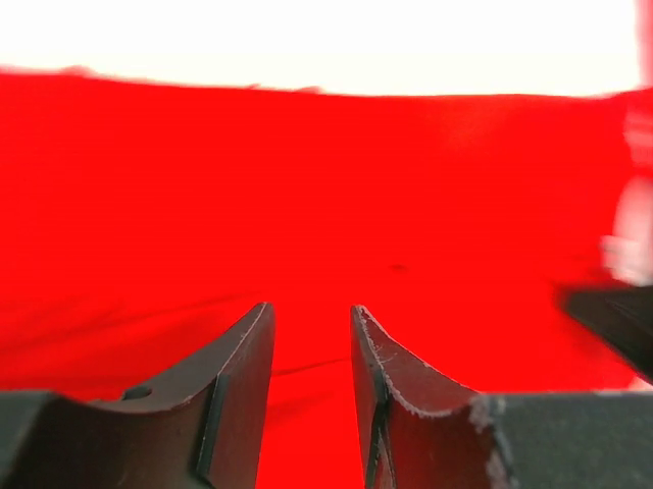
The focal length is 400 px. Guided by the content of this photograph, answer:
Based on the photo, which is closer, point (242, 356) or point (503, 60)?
point (242, 356)

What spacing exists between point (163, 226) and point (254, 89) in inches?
3.27

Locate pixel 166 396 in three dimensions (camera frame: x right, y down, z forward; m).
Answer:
(-0.028, 0.025, 0.067)

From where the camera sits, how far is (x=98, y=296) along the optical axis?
0.580 ft

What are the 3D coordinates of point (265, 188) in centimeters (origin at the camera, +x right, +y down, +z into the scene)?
(-3.5, -3.0, 20.6)

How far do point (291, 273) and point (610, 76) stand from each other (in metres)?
0.31

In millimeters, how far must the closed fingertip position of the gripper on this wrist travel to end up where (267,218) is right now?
75

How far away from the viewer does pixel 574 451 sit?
3.1cm

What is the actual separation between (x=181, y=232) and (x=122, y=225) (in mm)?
25

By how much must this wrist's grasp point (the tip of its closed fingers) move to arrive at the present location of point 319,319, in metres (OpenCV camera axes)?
(0.001, 0.015, 0.071)

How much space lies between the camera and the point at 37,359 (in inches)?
6.63

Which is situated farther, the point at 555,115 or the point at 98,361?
the point at 555,115

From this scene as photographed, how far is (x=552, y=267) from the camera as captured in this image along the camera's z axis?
29.2 centimetres

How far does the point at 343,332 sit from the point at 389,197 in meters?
0.08

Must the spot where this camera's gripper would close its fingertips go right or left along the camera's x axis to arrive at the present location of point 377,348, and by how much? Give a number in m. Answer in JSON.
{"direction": "right", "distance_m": 0.019}

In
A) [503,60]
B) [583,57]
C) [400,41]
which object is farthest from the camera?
[583,57]

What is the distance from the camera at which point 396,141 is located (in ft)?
0.78

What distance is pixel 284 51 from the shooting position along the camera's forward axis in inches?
8.25

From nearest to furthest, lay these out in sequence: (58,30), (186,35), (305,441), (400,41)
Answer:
(58,30) < (186,35) < (305,441) < (400,41)

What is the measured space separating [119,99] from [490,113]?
223 mm

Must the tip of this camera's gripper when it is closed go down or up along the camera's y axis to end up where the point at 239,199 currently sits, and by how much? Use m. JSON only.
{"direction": "up", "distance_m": 0.049}

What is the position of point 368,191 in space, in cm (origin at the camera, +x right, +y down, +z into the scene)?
(2.1, -3.3, 23.0)

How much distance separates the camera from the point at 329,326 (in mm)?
222

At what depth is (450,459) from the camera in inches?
1.60

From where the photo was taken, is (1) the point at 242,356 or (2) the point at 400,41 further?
(2) the point at 400,41

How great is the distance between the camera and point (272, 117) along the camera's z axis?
0.21 meters

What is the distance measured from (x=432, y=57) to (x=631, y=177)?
0.21 meters
